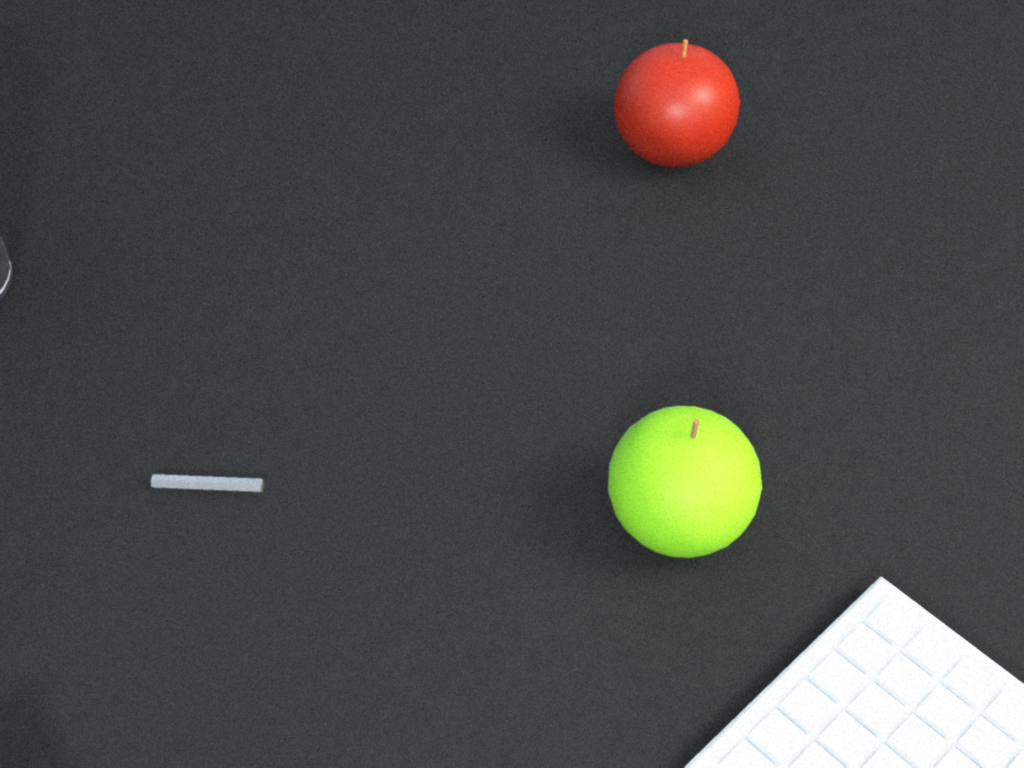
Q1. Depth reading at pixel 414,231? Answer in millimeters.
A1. around 706 millimetres

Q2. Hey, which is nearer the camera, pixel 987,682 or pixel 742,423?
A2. pixel 987,682

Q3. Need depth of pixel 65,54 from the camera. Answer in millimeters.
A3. around 812 millimetres

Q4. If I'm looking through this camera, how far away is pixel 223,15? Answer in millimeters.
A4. around 846 millimetres

